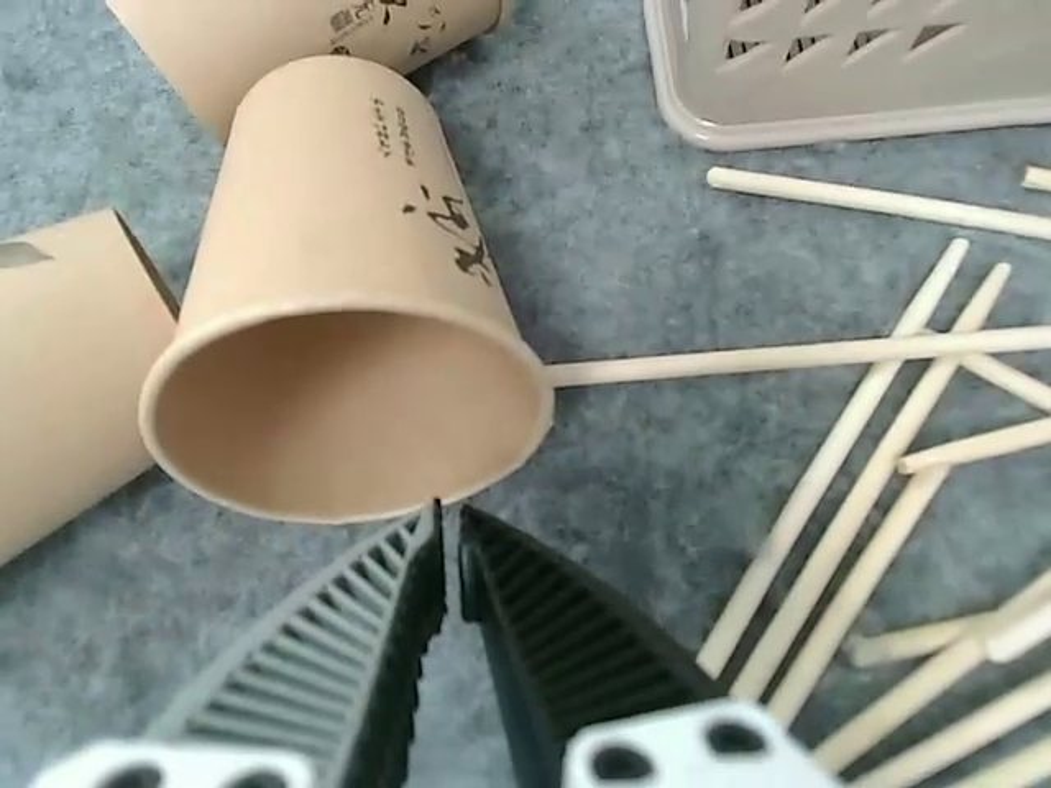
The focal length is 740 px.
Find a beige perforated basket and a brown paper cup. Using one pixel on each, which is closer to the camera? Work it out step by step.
Beige perforated basket: at (749, 73), depth ≈ 18.6 cm
Brown paper cup: at (86, 304), depth ≈ 15.2 cm
Comparison: 15.2 < 18.6
Closer to the camera: brown paper cup
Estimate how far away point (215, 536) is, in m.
0.177
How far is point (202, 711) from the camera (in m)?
0.081
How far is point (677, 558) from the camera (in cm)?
16.8
